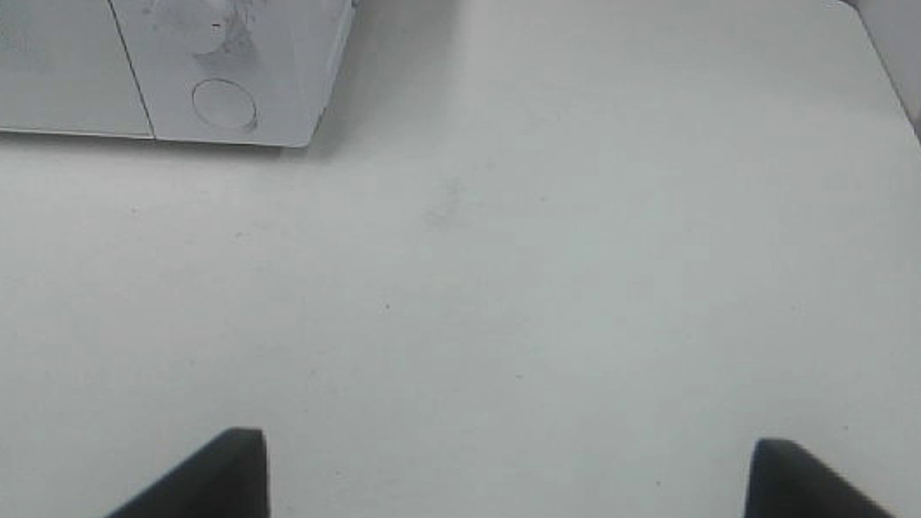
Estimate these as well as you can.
The Euclidean distance from the gripper fingertips to the round button at x=194, y=7 is 39.4 cm.
The separation between the fingertips and the microwave at x=132, y=11 measures 43.0 cm.
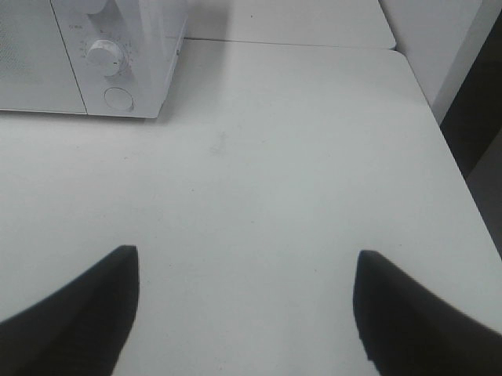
The Euclidean distance from the gripper fingertips to the round button at x=118, y=98 is 43.6 cm.
The separation between the fingertips and the microwave at x=77, y=56 measures 43.0 cm.
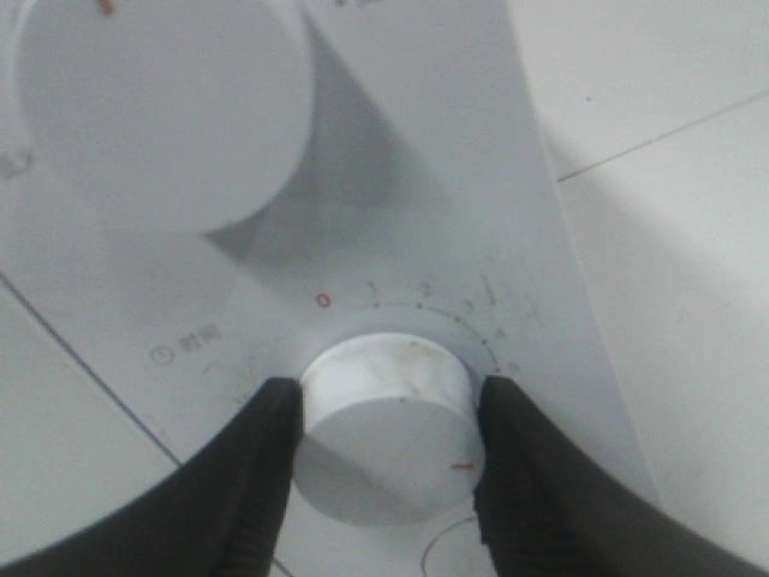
The Euclidean distance from the gripper fingertips to the round button at x=166, y=108 is 7.3 cm.
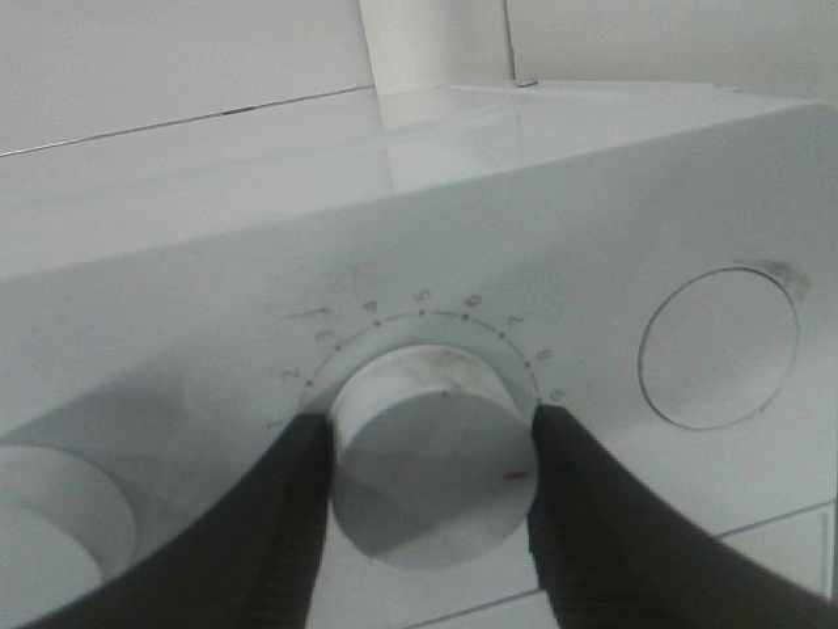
The Euclidean distance from the gripper fingertips to the round button at x=720, y=341 is 6.5 cm.
